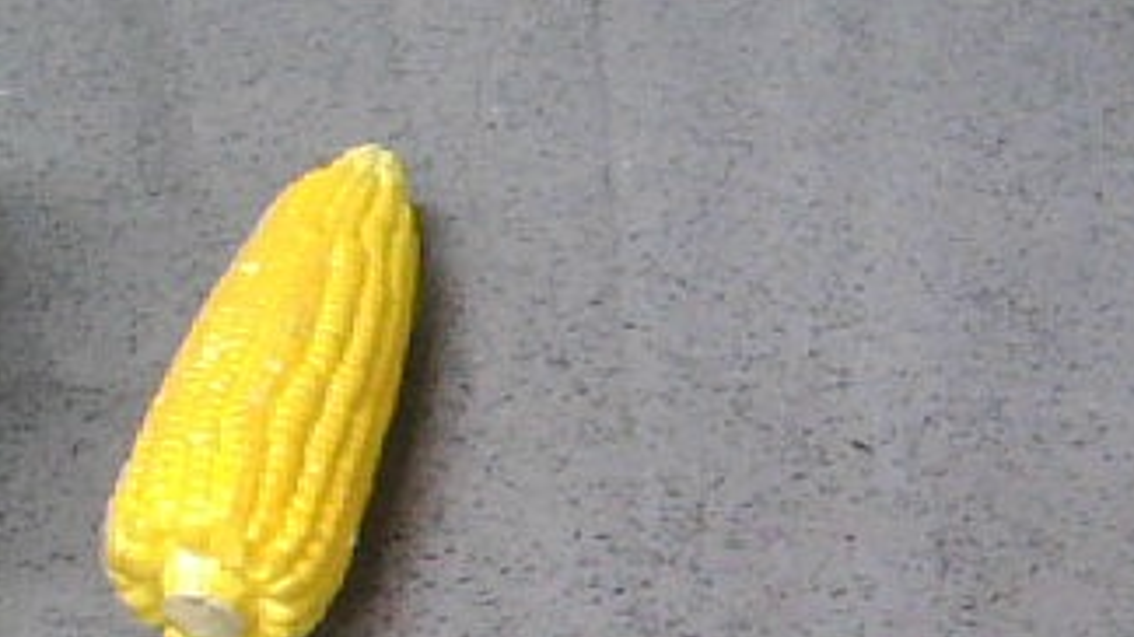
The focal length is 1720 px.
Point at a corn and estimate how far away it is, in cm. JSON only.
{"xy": [239, 505], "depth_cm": 36.0}
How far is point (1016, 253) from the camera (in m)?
0.499
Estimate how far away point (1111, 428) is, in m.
0.444
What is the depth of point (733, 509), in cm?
42.4
